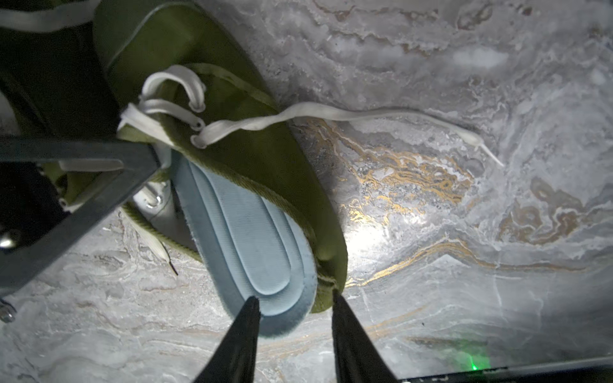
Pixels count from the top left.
When the point at (x=189, y=360) and the point at (x=351, y=127) are compared by camera distance, the farther is the point at (x=189, y=360).
Between the point at (x=70, y=36) and the point at (x=46, y=302), the one more in the foreground is the point at (x=70, y=36).
Looking through the camera, the point at (x=440, y=136) is about 0.17 m away.
